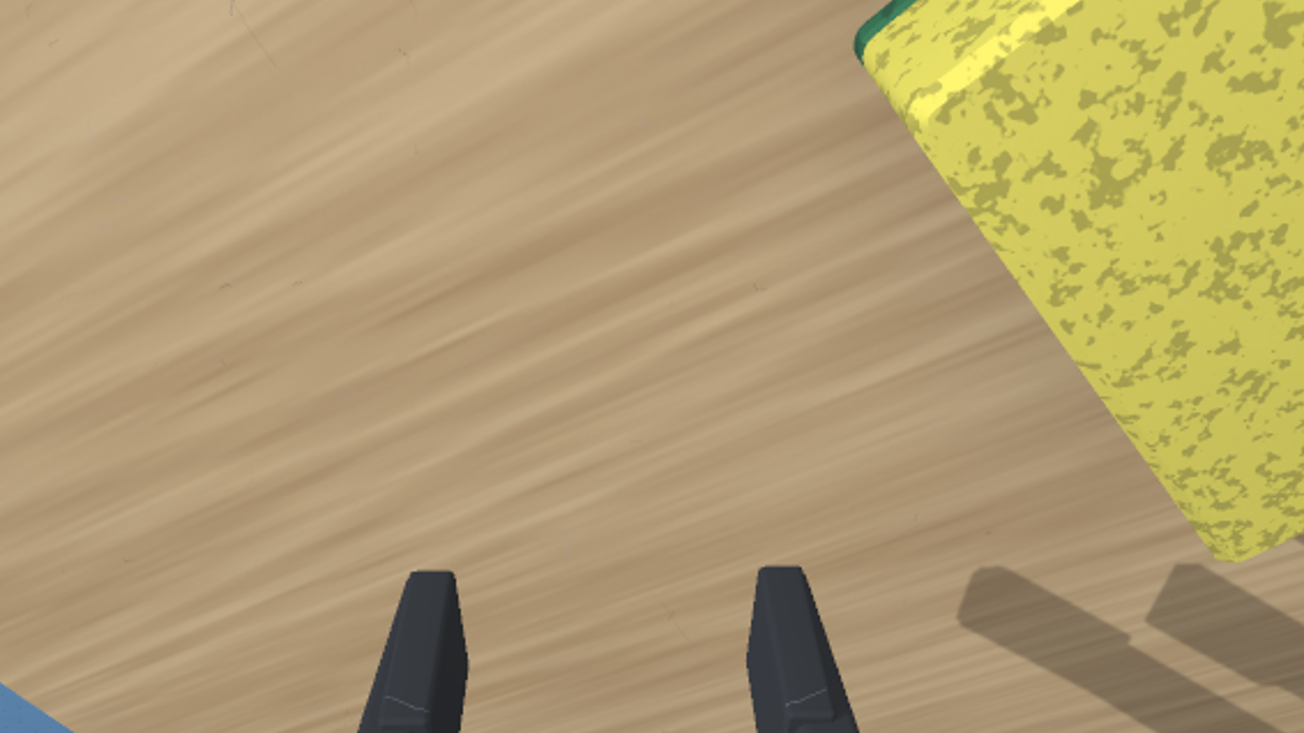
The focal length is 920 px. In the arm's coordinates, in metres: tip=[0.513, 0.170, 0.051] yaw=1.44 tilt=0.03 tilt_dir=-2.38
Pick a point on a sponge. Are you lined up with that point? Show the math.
Sponge: pixel (1171, 160)
Spot straight below the gripper: (612, 341)
Gap right in the image ~ 0.071 m
Gap up in the image ~ 0.050 m
Image right, in the arm's axes = (cos(yaw), sin(yaw)) = (cos(1.44), sin(1.44)) = (0.130, 0.991)
Image up, in the arm's axes = (-sin(yaw), cos(yaw)) = (-0.991, 0.130)
Move = gap right * image right + gap up * image up = 0.071 * (0.130, 0.991) + 0.050 * (-0.991, 0.130) = (-0.040, 0.077) m
New position = tip + move = (0.513, 0.170) + (-0.040, 0.077) = (0.473, 0.247) m
Distance to move = sqrt((-0.040)**2 + 0.077**2) = 0.087 m
Lined up (within 0.02 m)? 0.087 >= 0.02, so no
